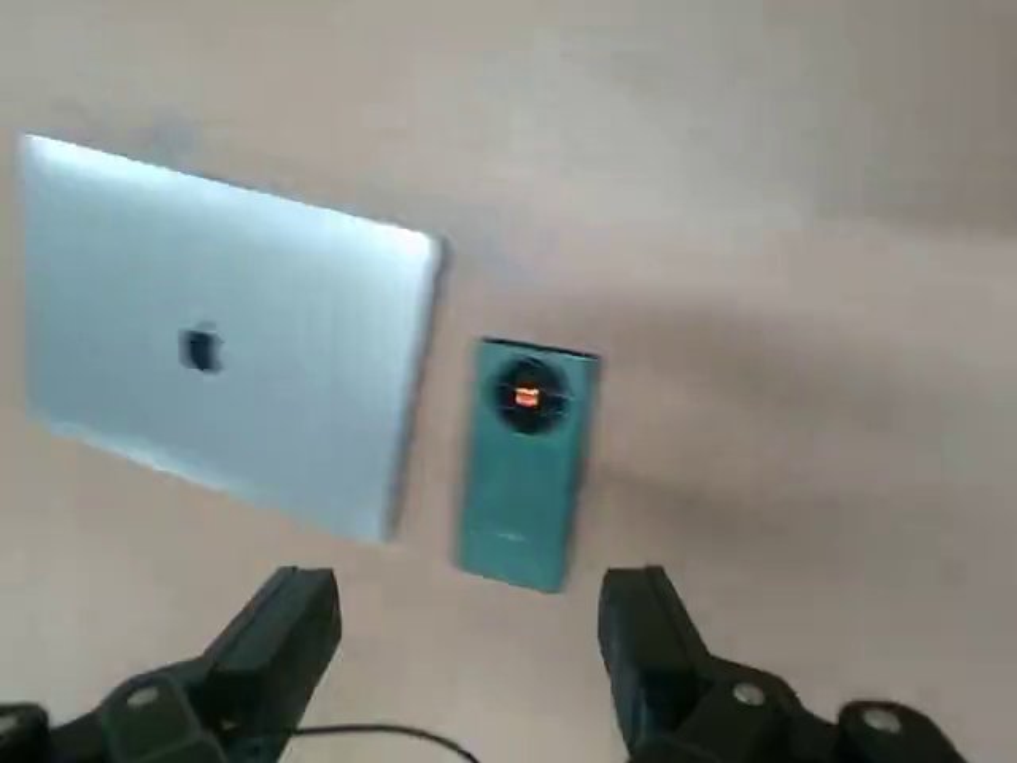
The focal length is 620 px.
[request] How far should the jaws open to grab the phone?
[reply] approx. 2.9 inches
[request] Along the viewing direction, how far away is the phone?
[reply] approx. 15.0 inches
